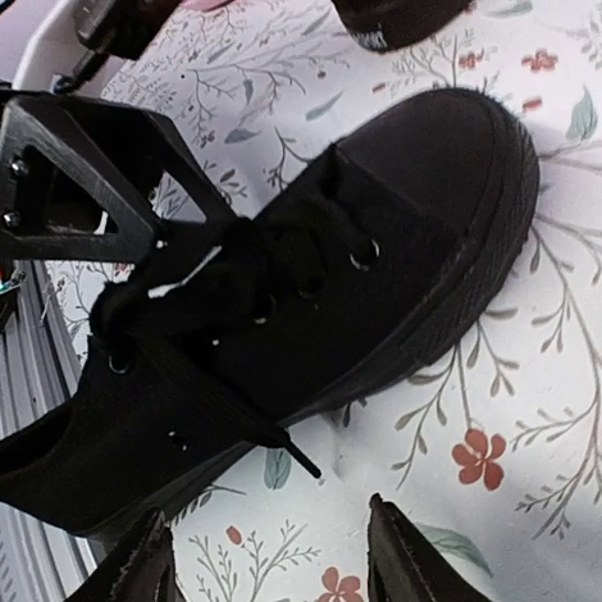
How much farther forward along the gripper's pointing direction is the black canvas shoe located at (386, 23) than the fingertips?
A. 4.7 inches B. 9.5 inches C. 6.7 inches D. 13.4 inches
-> C
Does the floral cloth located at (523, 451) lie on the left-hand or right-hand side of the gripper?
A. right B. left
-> A
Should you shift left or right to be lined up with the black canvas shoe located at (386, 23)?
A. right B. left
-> A
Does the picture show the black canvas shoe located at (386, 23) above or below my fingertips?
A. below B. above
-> B
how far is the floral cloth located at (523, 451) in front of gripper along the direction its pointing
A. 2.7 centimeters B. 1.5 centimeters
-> B
